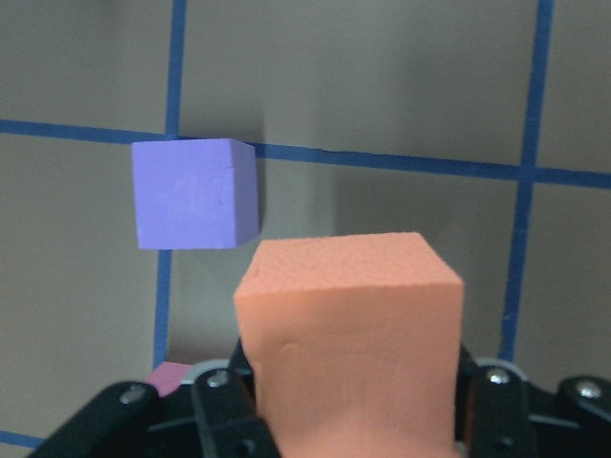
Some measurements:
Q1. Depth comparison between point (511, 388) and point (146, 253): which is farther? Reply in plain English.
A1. It would be point (146, 253).

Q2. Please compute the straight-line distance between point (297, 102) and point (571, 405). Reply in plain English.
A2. Estimated: 0.246 meters.

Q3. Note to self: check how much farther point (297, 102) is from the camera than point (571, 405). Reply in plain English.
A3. About 0.203 meters further away.

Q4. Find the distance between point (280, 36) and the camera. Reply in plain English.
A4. Close to 0.297 meters.

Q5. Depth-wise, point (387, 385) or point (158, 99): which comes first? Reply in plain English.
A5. Point (387, 385) sits closer.

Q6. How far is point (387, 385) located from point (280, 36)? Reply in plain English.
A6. My estimate is 0.248 meters.

